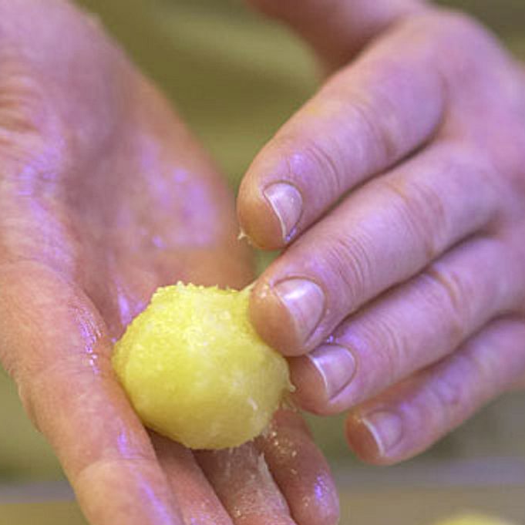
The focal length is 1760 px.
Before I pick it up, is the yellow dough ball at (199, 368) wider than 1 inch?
yes
